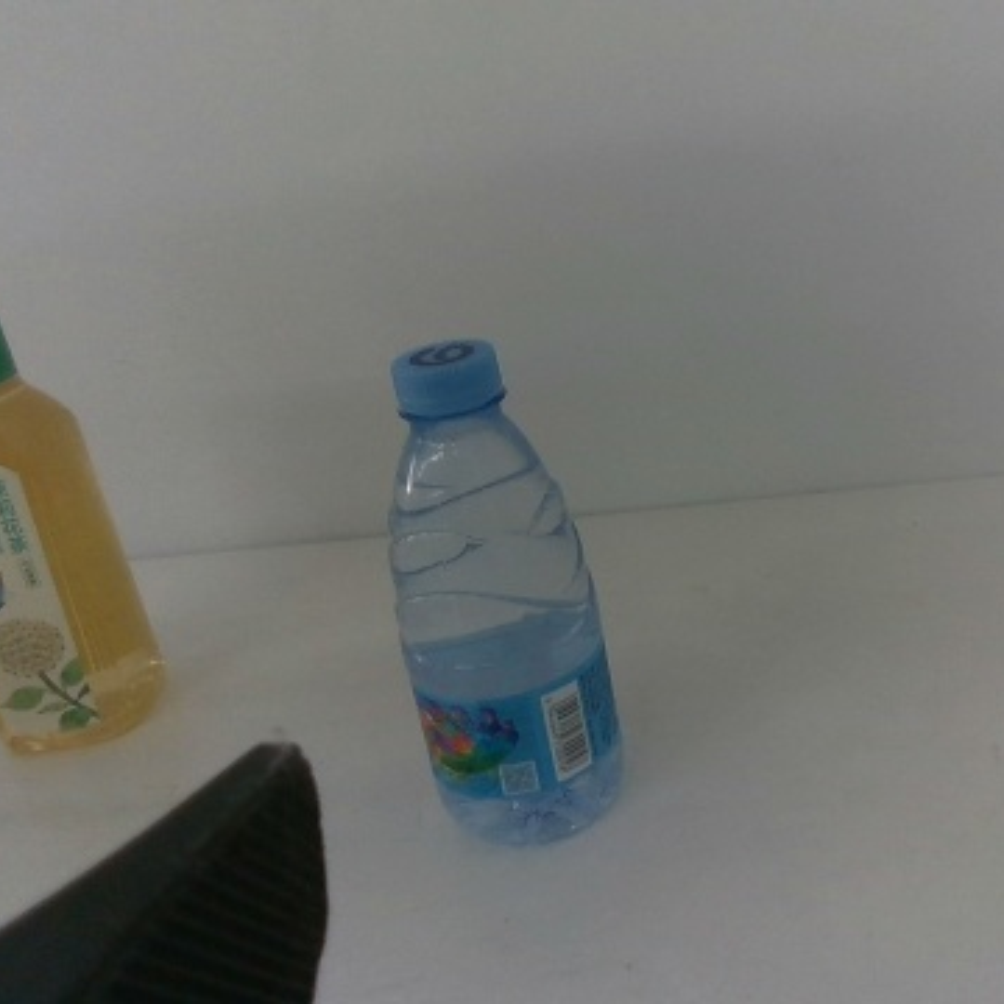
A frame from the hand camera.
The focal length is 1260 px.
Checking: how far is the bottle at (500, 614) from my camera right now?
38.3 cm
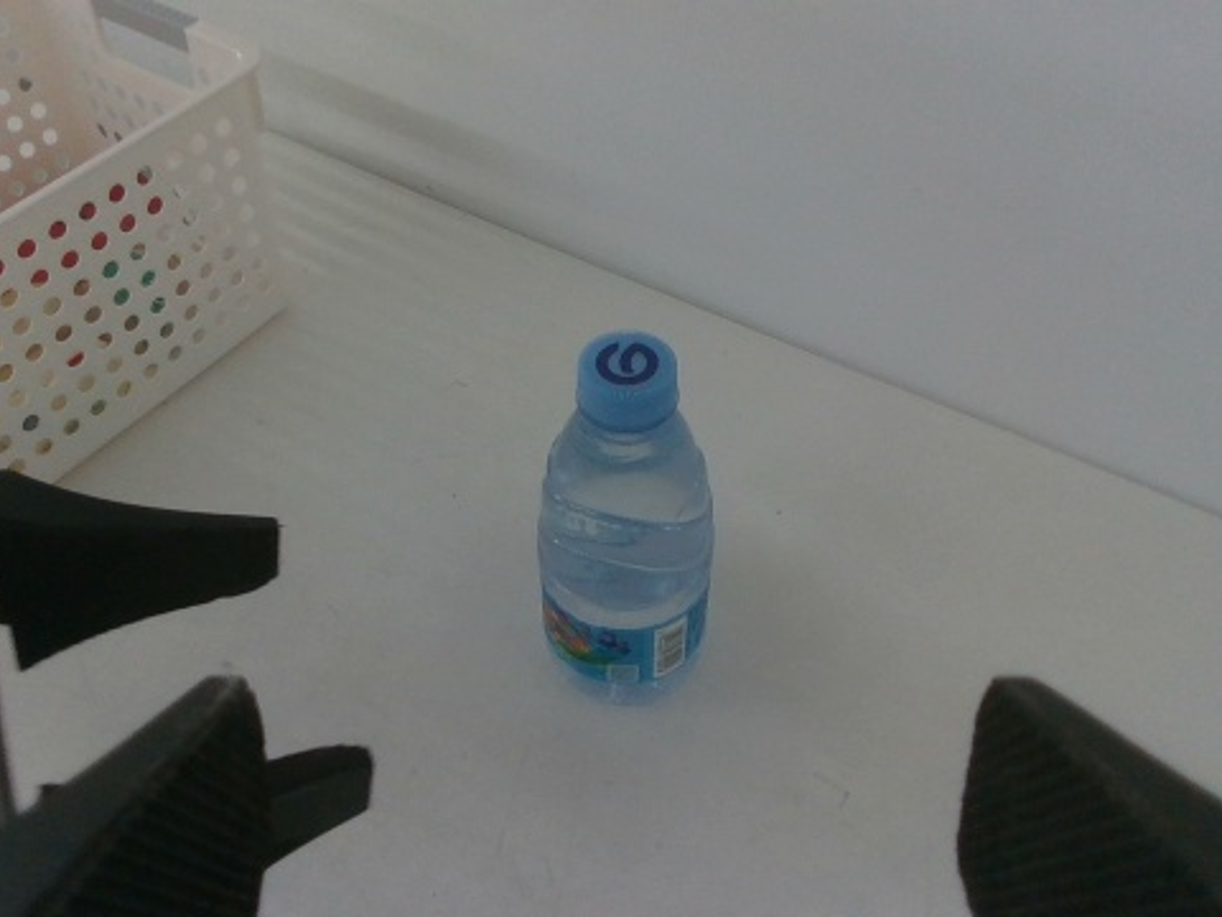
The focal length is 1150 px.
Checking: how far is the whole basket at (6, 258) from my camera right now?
46.2 cm
